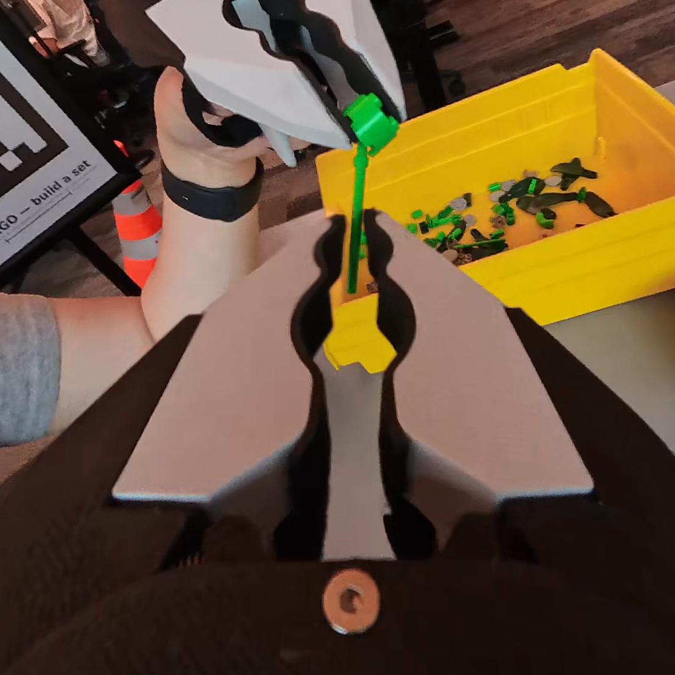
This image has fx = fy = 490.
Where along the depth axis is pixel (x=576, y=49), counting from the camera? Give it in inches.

72 in.

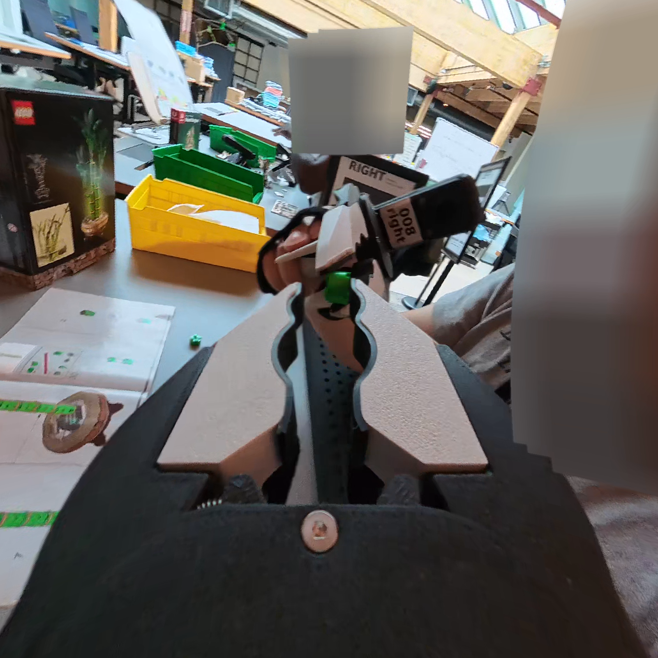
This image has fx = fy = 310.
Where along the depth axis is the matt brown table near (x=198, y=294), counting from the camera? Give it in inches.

24 in.

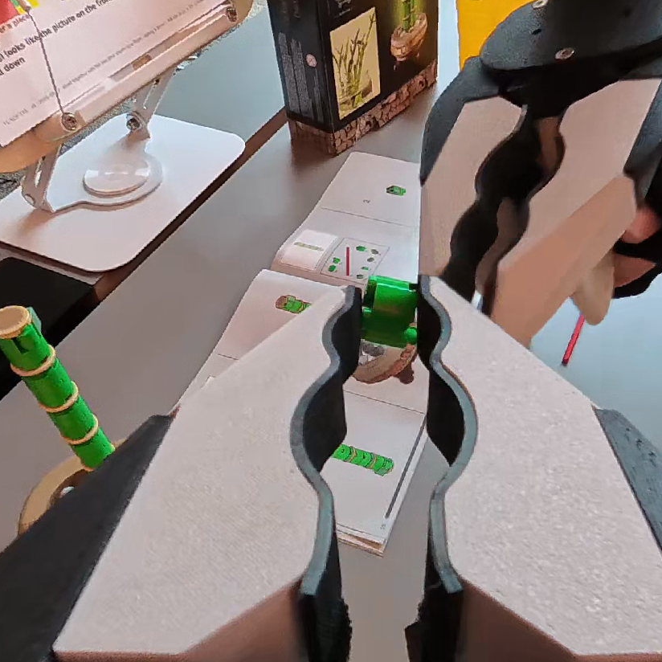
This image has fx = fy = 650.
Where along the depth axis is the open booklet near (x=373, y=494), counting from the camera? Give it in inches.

16 in.

